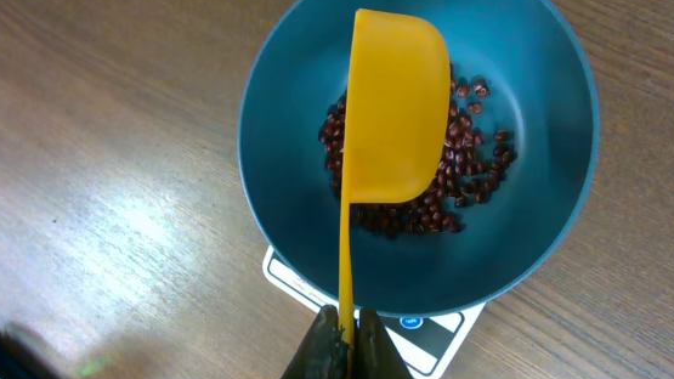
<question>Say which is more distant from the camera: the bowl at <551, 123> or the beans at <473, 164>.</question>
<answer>Farther: the beans</answer>
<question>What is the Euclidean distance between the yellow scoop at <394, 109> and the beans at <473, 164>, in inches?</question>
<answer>About 4.7 inches, straight-line.</answer>
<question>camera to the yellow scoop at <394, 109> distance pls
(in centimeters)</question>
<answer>Depth: 12.1 centimeters.</answer>
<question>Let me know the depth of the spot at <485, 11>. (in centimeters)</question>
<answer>18.5 centimeters from the camera.</answer>
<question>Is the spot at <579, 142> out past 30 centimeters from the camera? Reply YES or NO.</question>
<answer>NO</answer>
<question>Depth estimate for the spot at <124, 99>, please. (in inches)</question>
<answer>Somewhere near 14.9 inches.</answer>
